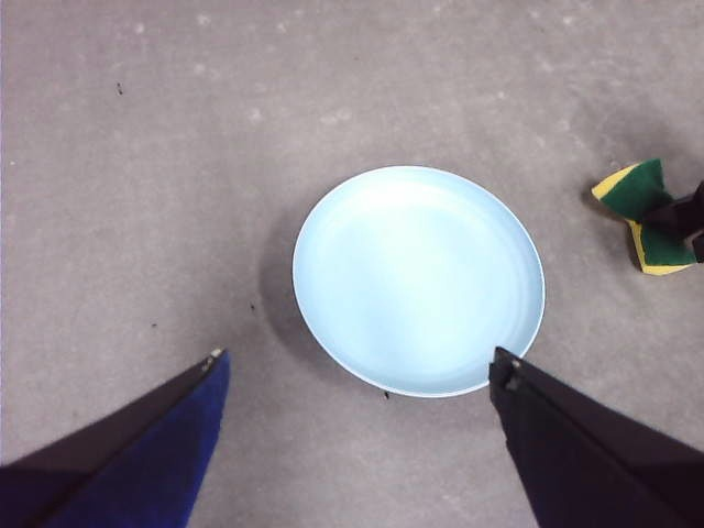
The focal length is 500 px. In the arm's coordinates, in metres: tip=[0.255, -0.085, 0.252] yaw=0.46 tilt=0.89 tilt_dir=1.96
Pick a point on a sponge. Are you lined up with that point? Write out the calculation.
Sponge: pixel (638, 210)
Where the gripper would land if lowered straight down: (332, 484)
Error right in the image: about 0.269 m
Error up in the image: about 0.225 m
Image right, in the arm's axes = (cos(yaw), sin(yaw)) = (cos(0.46), sin(0.46)) = (0.896, 0.444)
Image up, in the arm's axes = (-sin(yaw), cos(yaw)) = (-0.444, 0.896)
Move = error right * image right + error up * image up = 0.269 * (0.896, 0.444) + 0.225 * (-0.444, 0.896) = (0.141, 0.321) m
New position = tip + move = (0.255, -0.085) + (0.141, 0.321) = (0.396, 0.236) m
Length of the move = sqrt(0.141^2 + 0.321^2) = 0.351 m
Lined up (within 0.02 m)? 0.351 >= 0.02, so no
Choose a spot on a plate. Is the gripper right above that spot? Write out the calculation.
Plate: pixel (418, 281)
Where the gripper would land if lowered straight down: (332, 484)
Error right in the image: about 0.067 m
Error up in the image: about 0.154 m
Image right, in the arm's axes = (cos(yaw), sin(yaw)) = (cos(0.46), sin(0.46)) = (0.896, 0.444)
Image up, in the arm's axes = (-sin(yaw), cos(yaw)) = (-0.444, 0.896)
Move = error right * image right + error up * image up = 0.067 * (0.896, 0.444) + 0.154 * (-0.444, 0.896) = (-0.008, 0.168) m
New position = tip + move = (0.255, -0.085) + (-0.008, 0.168) = (0.247, 0.083) m
Length of the move = sqrt((-0.008)^2 + 0.168^2) = 0.168 m
Lined up (within 0.02 m)? 0.168 >= 0.02, so no
